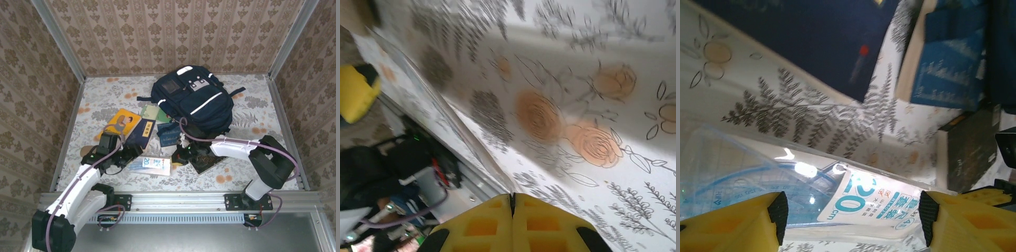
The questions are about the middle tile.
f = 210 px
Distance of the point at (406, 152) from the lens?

13.0 in

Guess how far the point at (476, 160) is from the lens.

9.9 in

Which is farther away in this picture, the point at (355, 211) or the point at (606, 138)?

the point at (355, 211)

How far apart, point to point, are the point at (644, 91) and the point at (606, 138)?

1.3 in

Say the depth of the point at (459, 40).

6.5 in

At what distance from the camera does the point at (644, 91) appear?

3.3 in

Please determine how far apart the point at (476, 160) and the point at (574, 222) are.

7.7 in

